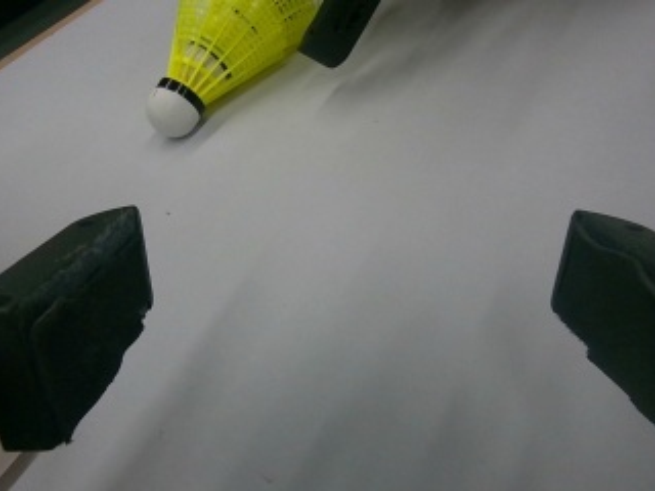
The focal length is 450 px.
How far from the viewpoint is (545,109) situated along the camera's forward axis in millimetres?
188

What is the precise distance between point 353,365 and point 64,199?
0.603 ft

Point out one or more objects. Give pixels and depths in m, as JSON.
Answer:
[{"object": "shuttlecock", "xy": [226, 50], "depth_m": 0.226}]

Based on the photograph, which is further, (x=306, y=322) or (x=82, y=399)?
(x=306, y=322)

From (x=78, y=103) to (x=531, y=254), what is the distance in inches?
11.82

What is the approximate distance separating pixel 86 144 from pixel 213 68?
0.098 meters

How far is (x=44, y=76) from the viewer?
34.6 cm

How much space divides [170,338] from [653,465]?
5.71 inches

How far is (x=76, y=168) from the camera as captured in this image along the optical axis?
24.7 centimetres

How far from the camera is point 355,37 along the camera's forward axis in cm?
20.8

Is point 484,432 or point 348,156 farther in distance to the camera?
point 348,156

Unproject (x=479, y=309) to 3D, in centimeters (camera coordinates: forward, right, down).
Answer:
(13.9, 4.7, 2.0)

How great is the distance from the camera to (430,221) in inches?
6.49

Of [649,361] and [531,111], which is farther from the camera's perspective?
[531,111]

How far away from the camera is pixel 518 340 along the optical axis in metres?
0.130

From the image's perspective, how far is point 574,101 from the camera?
7.36 inches

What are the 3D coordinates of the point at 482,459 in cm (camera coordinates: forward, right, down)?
(11.3, 3.9, 5.4)

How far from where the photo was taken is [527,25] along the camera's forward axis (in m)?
0.230
